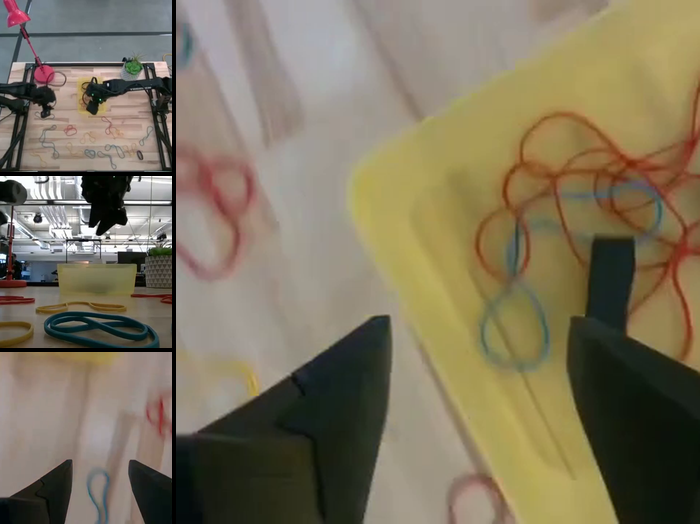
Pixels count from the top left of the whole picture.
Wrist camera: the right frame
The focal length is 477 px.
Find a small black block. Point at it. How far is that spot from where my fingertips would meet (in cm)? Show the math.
Where the fingertips would meet: pixel (490, 342), depth ≈ 10.9 cm
Small black block: pixel (607, 277), depth ≈ 22.6 cm
Ahead = object depth − fingertip depth = 22.6 − 10.9 = 11.7 cm
Right of the fingertips ≈ 6.7 cm
Down from the fingertips ≈ -1.1 cm
Straight-line distance = √(ahead² + right² + down²) = √(11.7² + 6.7² + (-1.1)²) = 13.5 cm
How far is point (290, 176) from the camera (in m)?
0.280
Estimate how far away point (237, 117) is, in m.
0.289
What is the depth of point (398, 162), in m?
0.268
